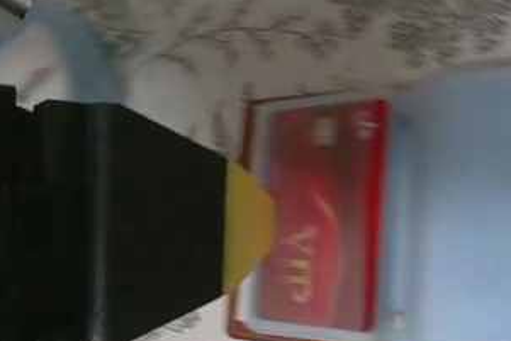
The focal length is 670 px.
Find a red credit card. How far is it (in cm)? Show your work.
Position in the image: (328, 150)
Opposite edges: (316, 325), (327, 106)
Size in the image = sqrt((327 - 316)^2 + (325 - 106)^2) = 219 px
Physical size: about 8.4 cm
Distance from the camera = focal length * physical size / size in the image = 670 * 8.4 / 219 = 25.7 cm
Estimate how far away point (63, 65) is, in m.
0.332
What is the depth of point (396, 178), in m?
0.237
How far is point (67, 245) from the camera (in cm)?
15.7
